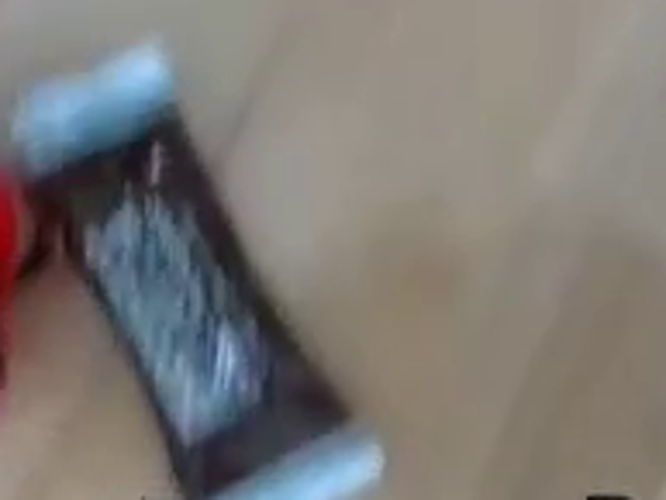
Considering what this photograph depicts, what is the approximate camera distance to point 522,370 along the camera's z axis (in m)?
0.181

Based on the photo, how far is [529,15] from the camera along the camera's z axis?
0.605 ft

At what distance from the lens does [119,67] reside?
7.29 inches

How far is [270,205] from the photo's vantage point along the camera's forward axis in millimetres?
184

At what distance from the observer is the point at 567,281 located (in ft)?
0.597

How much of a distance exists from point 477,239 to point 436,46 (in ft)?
0.103

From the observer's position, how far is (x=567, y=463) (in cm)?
18.0

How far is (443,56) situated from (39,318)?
7.8cm

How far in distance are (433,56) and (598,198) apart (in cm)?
3.5

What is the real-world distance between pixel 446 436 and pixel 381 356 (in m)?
0.017

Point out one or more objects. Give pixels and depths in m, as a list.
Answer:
- dark bar (191, 325): 0.170 m

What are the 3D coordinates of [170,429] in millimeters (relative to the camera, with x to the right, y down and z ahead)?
(-25, 28, 172)

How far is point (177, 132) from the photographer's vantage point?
0.175 metres

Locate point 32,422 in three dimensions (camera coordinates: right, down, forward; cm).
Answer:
(-5.0, 2.8, 18.3)

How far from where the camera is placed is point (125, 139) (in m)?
0.172
